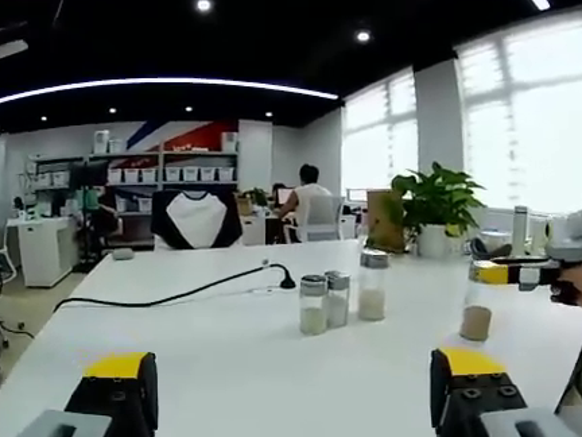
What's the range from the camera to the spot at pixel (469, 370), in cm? 8.0 cm
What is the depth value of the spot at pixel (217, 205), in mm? 1420 mm
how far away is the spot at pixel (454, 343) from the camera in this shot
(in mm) 351 mm
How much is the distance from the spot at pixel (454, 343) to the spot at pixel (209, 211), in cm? 125.1 cm
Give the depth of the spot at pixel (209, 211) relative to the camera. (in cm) 138.7 cm
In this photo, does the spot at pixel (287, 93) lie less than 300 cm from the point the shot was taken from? No
